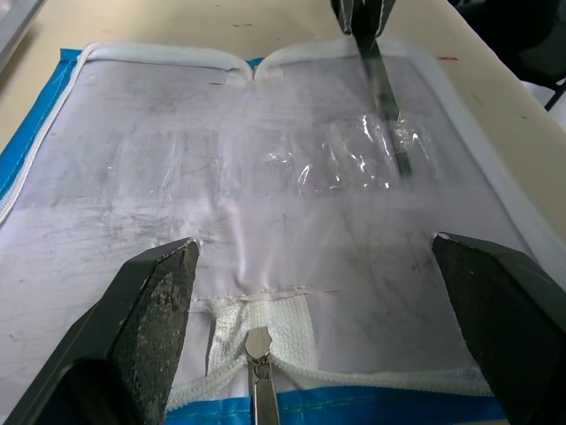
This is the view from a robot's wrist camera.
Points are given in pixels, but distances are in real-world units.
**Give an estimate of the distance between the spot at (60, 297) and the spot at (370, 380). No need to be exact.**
Approximately 9 centimetres.

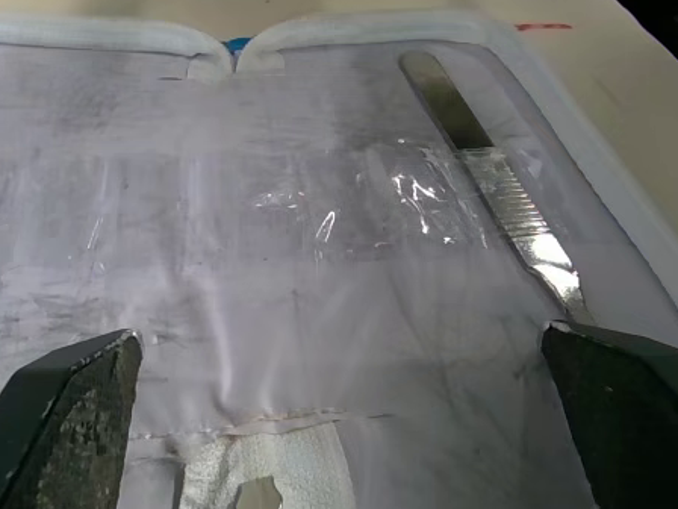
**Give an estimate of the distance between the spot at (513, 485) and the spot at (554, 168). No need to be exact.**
Approximately 8 centimetres.

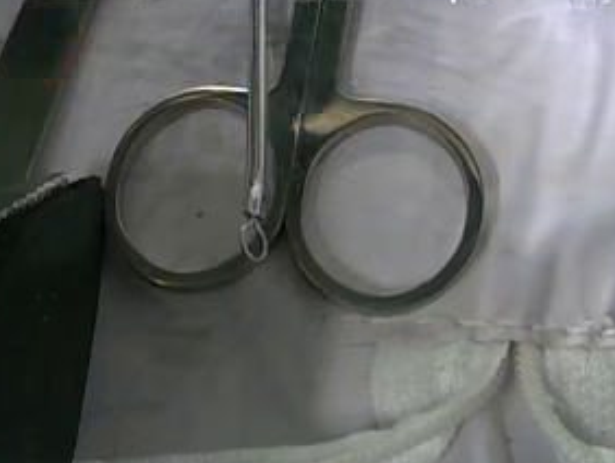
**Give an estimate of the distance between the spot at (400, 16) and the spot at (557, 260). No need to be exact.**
Approximately 4 centimetres.

